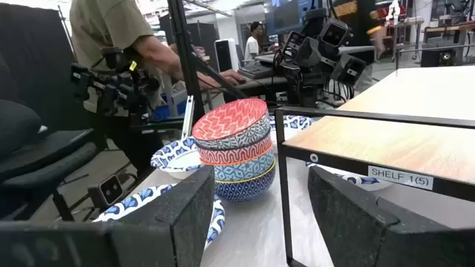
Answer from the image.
how much to move the arm left or right and up or down so it lines up with the wide white blue-rimmed bowl located at column 136, row 201
In cm, please. Leave out the unit. Use signs: + is right and down. -19, 19
How far forward until the jaws are level with the blue-striped bowl located at column 236, row 173? In cm, please. Leave out the unit. 23
Report the distance the wide white blue-rimmed bowl located at column 136, row 201 lies ahead of the fingertips along the gripper's heading. In cm, please. Leave out the unit. 25
Test item: indicate whether the blue-striped bowl located at column 236, row 173 is located left or right of the gripper. left
